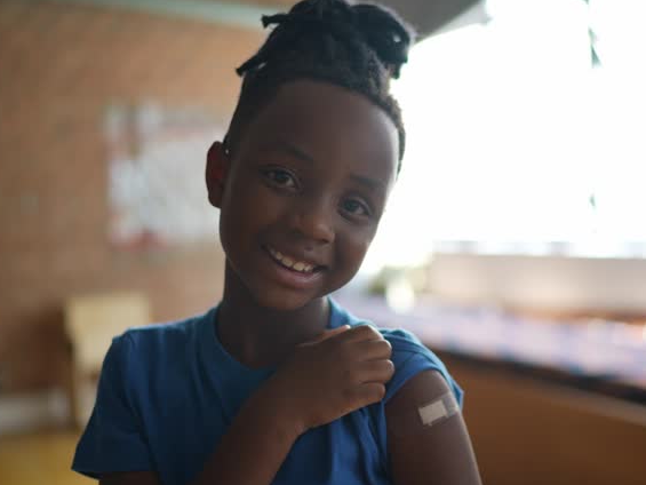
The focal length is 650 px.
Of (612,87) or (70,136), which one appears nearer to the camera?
(612,87)

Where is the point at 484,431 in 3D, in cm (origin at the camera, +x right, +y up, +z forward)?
(50, -58, 198)

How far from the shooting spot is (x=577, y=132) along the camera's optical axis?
3.52m

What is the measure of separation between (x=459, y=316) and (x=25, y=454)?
2208 millimetres

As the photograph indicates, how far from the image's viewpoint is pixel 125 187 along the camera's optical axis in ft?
15.2

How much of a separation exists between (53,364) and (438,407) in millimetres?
4321

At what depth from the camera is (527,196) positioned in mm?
2559

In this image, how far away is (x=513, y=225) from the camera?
2768 mm

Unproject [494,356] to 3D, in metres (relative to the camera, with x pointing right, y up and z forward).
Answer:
(0.67, -0.44, 2.51)

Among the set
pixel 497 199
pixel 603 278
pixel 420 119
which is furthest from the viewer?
pixel 603 278

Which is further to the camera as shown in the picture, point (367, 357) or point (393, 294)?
point (393, 294)

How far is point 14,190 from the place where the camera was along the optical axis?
4.35 meters

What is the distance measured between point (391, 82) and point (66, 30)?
4.26 m

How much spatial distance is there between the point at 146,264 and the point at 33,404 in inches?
45.1

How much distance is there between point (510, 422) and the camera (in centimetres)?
224

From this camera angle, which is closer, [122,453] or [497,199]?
[122,453]

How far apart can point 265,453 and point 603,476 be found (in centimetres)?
172

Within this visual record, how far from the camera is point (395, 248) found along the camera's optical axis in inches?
193

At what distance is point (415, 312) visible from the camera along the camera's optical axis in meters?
3.71

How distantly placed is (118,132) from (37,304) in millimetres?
1261

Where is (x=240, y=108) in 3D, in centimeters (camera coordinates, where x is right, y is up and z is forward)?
(-8, 13, 65)

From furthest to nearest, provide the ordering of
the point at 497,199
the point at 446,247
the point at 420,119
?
the point at 446,247, the point at 497,199, the point at 420,119

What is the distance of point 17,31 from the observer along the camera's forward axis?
167 inches
